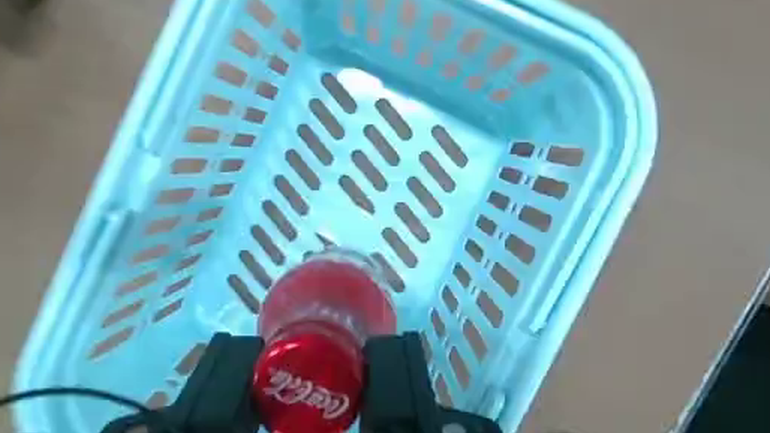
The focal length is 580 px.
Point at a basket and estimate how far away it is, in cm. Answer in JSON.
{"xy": [357, 89], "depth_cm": 44.5}
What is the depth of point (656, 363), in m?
0.448
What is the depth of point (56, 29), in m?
0.456
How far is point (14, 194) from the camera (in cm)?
46.6
